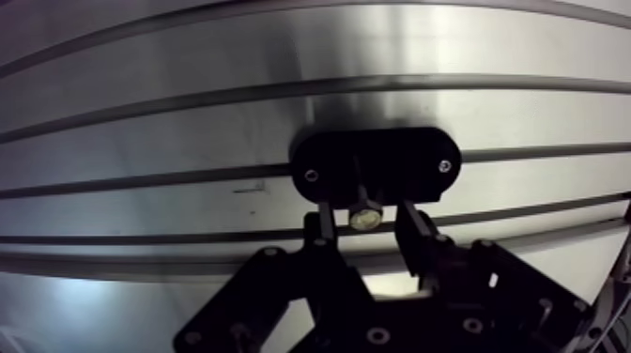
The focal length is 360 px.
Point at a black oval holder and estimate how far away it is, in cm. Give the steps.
Position in the image: (404, 155)
Opposite edges: (291, 173), (461, 163)
Span in the image = √((461 - 291)² + (173 - 163)²) = 170 px
True span ≈ 10.4 cm
Depth = focal length · true span / span in the image = 360 · 10.4 / 170 = 22.0 cm
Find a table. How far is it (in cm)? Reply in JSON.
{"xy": [188, 122], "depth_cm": 20.6}
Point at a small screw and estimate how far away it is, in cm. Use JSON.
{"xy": [311, 176], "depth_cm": 21.3}
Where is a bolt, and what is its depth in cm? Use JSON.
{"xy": [364, 220], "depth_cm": 18.1}
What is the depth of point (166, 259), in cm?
26.2
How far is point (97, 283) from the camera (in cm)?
26.2
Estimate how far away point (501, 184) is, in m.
0.23
